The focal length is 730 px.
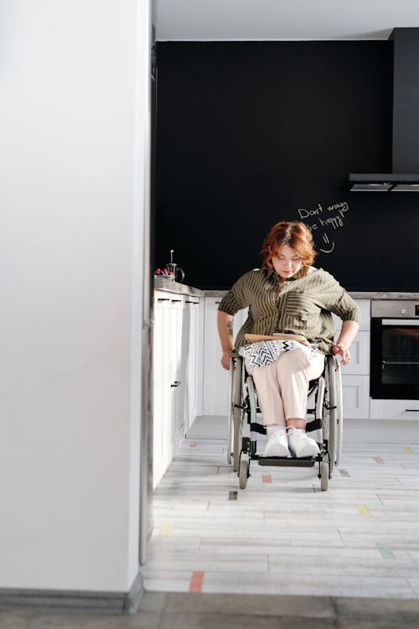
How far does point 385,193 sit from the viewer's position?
5.25 meters

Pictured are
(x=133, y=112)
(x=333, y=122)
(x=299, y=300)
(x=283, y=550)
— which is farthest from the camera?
(x=333, y=122)

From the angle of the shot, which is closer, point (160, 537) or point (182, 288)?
point (160, 537)

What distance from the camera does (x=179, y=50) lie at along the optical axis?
5.38m

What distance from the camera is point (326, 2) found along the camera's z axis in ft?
15.4

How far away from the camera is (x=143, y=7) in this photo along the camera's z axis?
181 cm

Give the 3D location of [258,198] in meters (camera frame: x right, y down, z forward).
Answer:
(0.36, -0.85, 5.34)

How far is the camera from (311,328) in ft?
10.5

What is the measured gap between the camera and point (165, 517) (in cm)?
254

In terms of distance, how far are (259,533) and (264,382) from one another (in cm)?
76

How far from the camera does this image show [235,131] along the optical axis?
5.37m

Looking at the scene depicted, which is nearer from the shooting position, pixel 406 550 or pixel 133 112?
pixel 133 112

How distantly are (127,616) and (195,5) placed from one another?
412cm

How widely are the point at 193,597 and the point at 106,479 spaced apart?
39cm

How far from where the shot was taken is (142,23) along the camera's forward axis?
1.79 m

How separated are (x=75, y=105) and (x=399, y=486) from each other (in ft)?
6.85

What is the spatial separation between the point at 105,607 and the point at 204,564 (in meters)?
0.41

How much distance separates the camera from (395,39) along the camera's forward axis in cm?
506

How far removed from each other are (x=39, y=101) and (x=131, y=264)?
0.45 meters

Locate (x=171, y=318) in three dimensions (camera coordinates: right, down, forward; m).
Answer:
(-0.17, 0.02, 3.22)

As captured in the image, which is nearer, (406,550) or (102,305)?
(102,305)

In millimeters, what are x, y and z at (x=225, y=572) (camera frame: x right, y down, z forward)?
(45, 711, 2004)

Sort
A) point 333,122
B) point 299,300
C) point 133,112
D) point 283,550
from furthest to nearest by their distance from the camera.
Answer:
point 333,122, point 299,300, point 283,550, point 133,112
